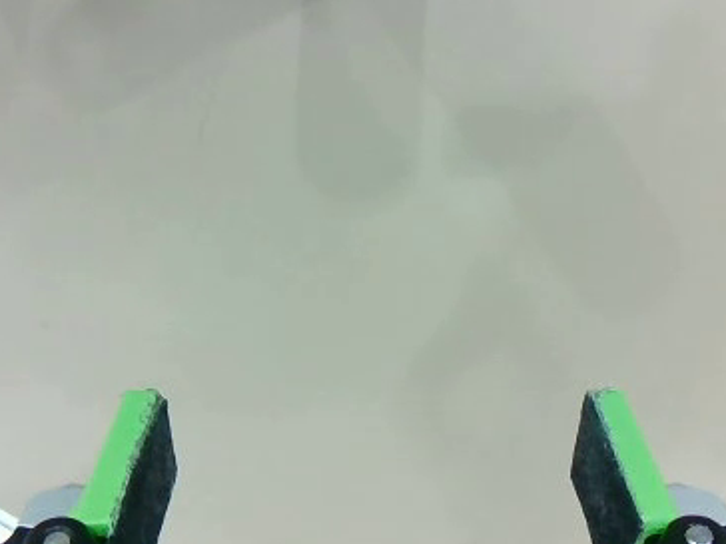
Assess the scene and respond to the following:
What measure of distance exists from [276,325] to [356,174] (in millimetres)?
81

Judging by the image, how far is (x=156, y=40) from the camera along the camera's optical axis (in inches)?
12.40

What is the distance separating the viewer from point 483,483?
1.165 ft

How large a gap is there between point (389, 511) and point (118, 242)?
0.191 m

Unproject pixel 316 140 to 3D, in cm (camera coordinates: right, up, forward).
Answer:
(-2.1, 5.9, 32.2)

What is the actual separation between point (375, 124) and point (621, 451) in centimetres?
22.9

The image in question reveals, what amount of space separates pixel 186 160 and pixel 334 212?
0.238 feet

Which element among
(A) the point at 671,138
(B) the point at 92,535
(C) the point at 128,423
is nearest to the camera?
(B) the point at 92,535

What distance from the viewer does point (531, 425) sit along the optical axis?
347 millimetres

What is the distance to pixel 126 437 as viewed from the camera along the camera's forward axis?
0.390 feet

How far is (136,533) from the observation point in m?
0.109

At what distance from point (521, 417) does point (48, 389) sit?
9.56 inches

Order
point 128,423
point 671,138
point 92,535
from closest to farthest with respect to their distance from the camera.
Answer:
point 92,535
point 128,423
point 671,138

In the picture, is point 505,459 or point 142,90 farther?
point 505,459

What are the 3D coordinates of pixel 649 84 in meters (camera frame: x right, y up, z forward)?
(0.131, 0.085, 0.308)

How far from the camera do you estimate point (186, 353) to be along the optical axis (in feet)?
1.138

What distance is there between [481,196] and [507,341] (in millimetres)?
70

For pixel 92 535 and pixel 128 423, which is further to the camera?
pixel 128 423

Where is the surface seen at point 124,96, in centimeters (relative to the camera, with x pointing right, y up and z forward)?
(-11.2, 8.1, 32.1)

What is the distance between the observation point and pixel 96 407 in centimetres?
35.7

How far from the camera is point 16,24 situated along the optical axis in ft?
1.038

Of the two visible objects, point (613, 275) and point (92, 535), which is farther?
point (613, 275)

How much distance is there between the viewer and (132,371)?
351 millimetres
